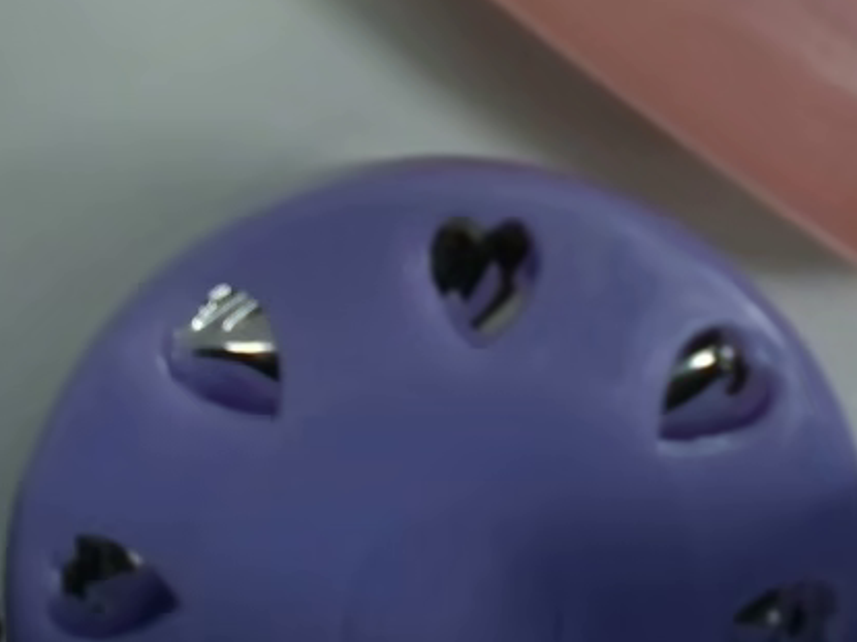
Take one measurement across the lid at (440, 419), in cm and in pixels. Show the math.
Actual size ≈ 6.4 cm
Endpoints: (48, 419), (843, 419)
Size in pixels = 843 − 48 = 795 px
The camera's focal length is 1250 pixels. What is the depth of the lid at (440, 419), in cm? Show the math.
Depth = focal length × actual size ÷ size in pixels = 1250 × 6.4 ÷ 795 = 10.1 cm
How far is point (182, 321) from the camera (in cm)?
9.8
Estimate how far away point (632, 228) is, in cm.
9.9
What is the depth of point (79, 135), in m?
0.145
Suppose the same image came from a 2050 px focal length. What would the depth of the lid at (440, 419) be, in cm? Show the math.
Depth = focal length × actual size ÷ size in pixels = 2050 × 6.4 ÷ 795 = 16.5 cm
